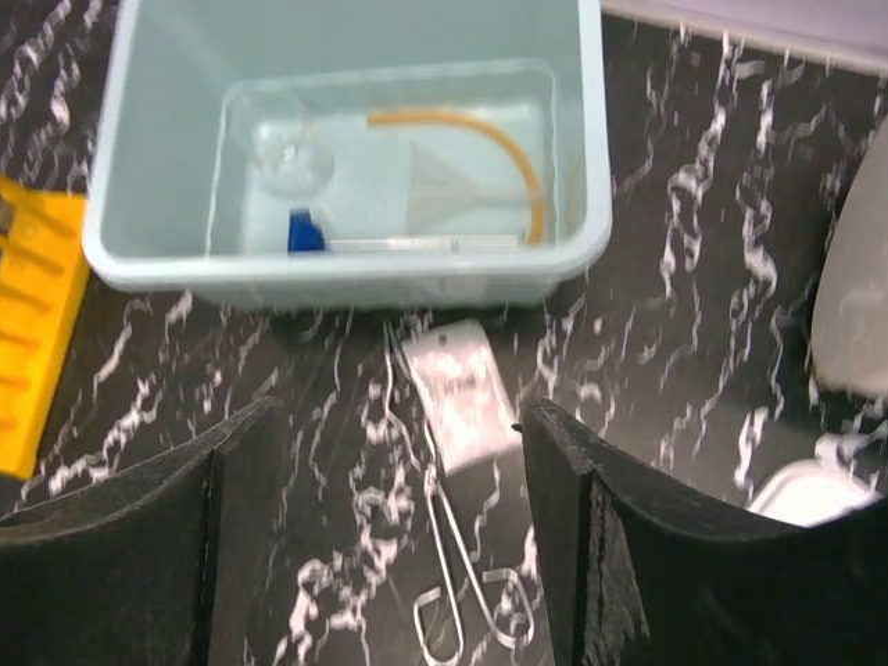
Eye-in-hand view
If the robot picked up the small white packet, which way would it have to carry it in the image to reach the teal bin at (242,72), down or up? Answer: Up
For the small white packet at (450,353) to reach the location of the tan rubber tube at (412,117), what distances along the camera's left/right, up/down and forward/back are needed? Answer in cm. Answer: Left by 2.9 centimetres, up by 18.8 centimetres, forward by 5.1 centimetres
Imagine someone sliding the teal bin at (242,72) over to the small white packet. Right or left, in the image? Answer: Right
